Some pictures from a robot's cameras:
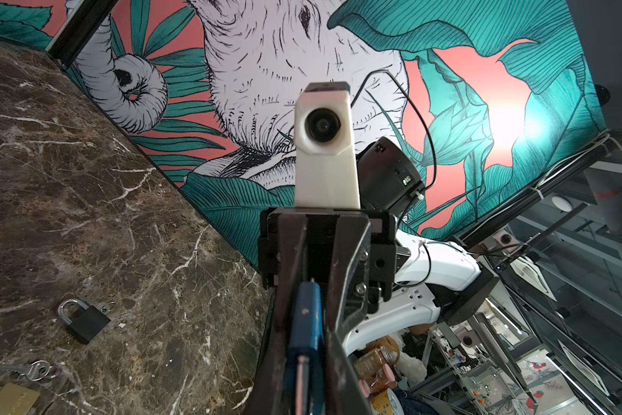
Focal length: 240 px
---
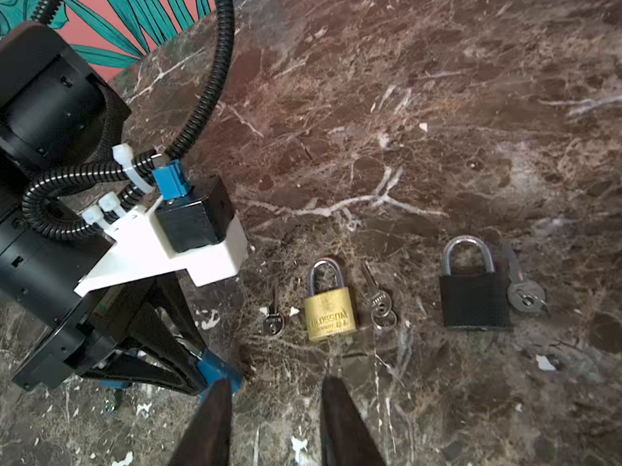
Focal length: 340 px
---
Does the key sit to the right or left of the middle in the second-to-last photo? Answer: left
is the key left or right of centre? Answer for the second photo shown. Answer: right
